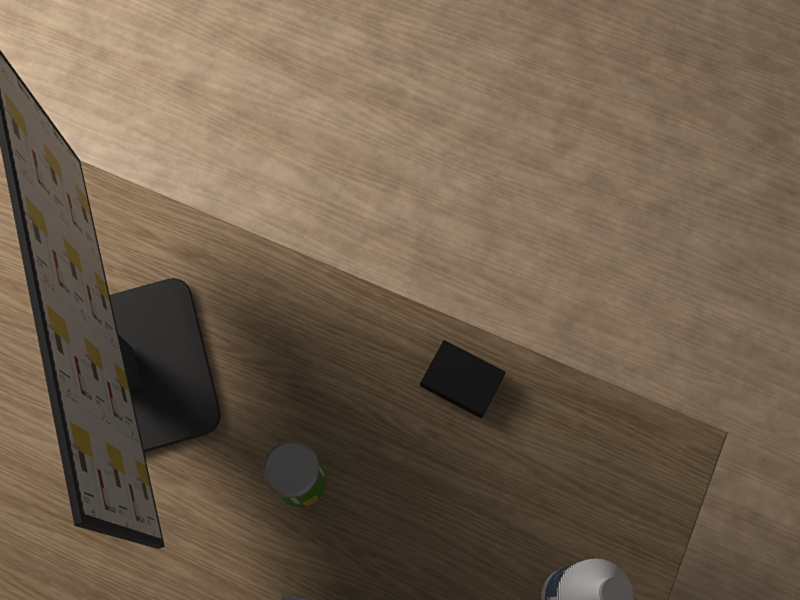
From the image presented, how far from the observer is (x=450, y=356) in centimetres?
136.0

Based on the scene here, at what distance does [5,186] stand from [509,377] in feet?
2.454

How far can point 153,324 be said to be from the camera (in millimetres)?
1394

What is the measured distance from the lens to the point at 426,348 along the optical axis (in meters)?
1.390

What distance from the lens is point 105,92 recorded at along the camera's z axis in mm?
2213

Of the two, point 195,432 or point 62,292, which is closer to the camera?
point 62,292

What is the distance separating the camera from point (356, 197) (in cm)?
213.7

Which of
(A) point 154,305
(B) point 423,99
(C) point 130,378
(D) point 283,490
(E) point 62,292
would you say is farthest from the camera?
(B) point 423,99

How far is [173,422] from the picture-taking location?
1.355 metres

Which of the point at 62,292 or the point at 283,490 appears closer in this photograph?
the point at 62,292

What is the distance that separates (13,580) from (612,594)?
75.4 centimetres

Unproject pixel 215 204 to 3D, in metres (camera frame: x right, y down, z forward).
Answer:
(-0.376, -0.195, 2.136)

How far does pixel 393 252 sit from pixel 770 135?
0.820m

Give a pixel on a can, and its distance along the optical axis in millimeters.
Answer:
[294, 473], 1222 millimeters

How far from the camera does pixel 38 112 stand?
3.829 ft

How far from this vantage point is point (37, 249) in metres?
0.997

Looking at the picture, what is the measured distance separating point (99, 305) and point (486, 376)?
0.489m

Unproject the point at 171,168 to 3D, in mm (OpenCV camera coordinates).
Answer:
(-471, -271, 2160)
